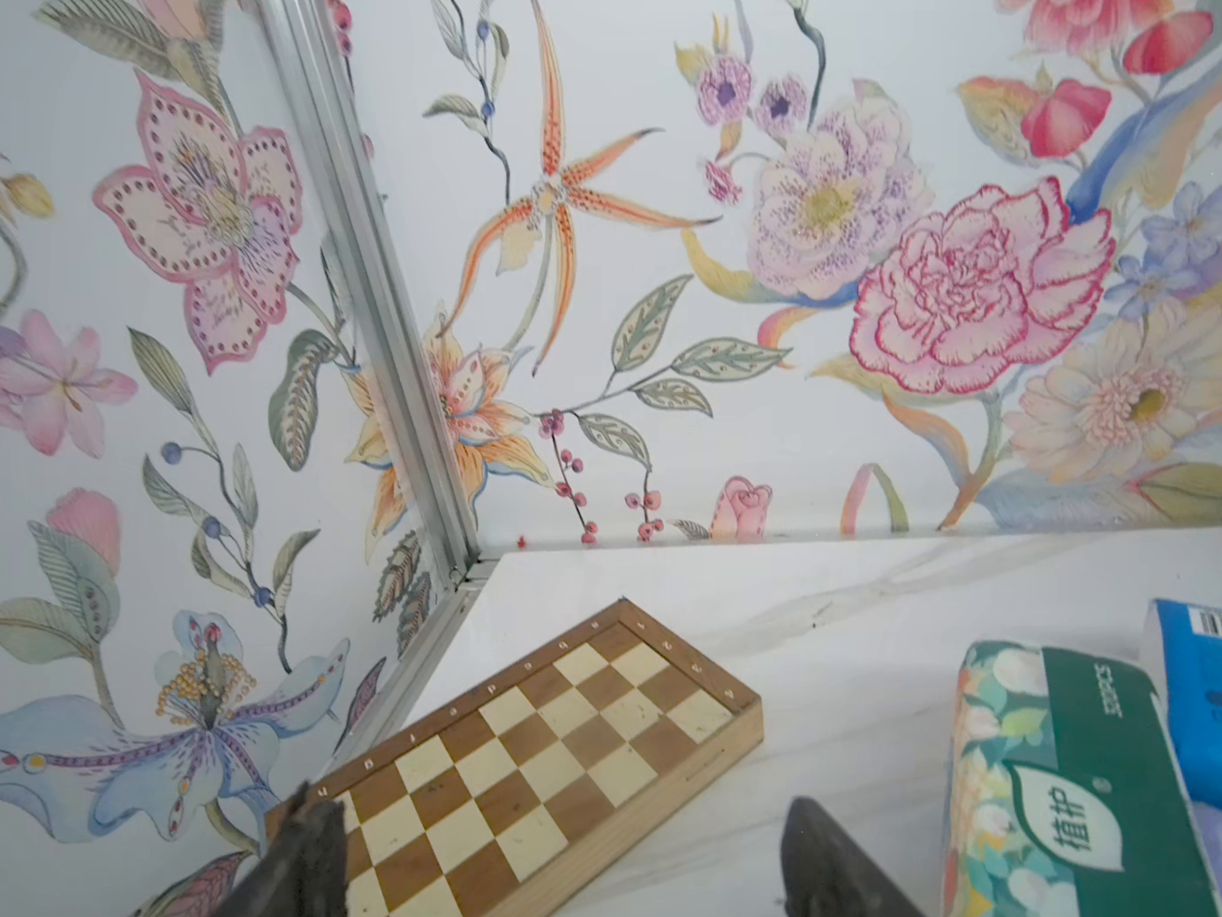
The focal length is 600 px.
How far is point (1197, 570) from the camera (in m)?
0.363
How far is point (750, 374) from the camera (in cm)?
47.4
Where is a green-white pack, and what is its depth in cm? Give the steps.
Pixel: (1076, 837)
Endpoints: (944, 893), (1190, 820)
Apparent span = √((1190 - 944)² + (893 - 820)²) = 257 px
Actual span ≈ 6.8 cm
Depth = focal length × actual span / apparent span = 600 × 6.8 / 257 = 15.9 cm
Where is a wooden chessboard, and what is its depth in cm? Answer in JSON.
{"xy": [532, 763], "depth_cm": 30.0}
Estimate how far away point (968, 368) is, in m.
0.434
